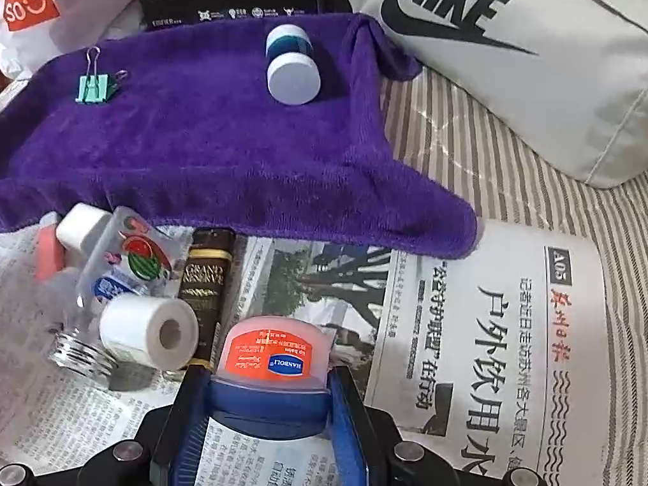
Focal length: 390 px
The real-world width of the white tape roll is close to 0.027m.
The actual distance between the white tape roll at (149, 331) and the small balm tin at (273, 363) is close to 0.055m.
